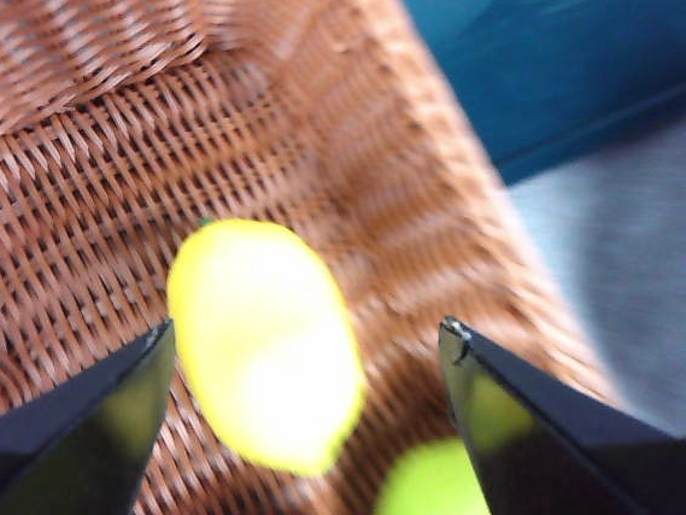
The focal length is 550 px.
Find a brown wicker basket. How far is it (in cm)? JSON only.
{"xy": [122, 89], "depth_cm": 21.3}
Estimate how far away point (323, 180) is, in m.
0.218
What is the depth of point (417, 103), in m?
0.174
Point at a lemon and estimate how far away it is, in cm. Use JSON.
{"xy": [267, 343], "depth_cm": 15.5}
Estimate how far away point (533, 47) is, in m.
0.247
